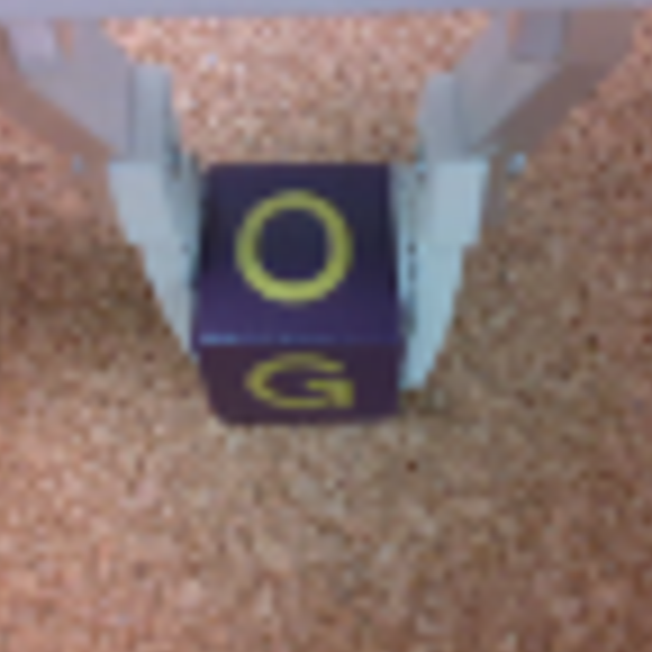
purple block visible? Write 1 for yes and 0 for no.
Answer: 1
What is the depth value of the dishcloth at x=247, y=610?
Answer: Can't see any dishcloth.
